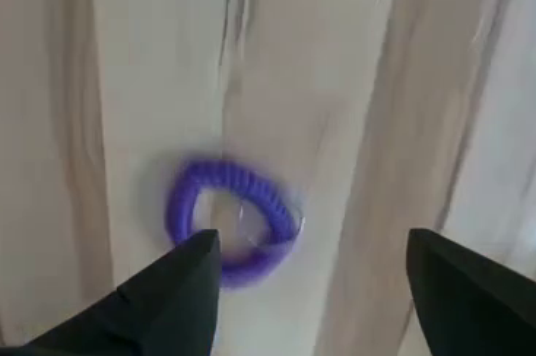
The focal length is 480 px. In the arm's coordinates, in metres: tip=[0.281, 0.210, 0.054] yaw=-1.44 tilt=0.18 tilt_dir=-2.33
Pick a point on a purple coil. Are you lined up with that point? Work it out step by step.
Purple coil: pixel (221, 174)
Where the gripper would land: (288, 131)
Error right in the picture ≈ -0.024 m
Error up in the picture ≈ -0.014 m
Picture right, in the arm's axes = (cos(yaw), sin(yaw)) = (cos(-1.44), sin(-1.44)) = (0.130, -0.991)
Picture up, in the arm's axes = (-sin(yaw), cos(yaw)) = (0.991, 0.130)
Move = error right × picture right + error up × picture up = -0.024 × (0.130, -0.991) + (-0.014) × (0.991, 0.130) = (-0.017, 0.022) m
New position = tip + move = (0.281, 0.210) + (-0.017, 0.022) = (0.264, 0.232) m
Distance to move = √((-0.017)² + 0.022²) = 0.028 m
Lined up (within 0.02 m)? 0.028 ≥ 0.02, so no
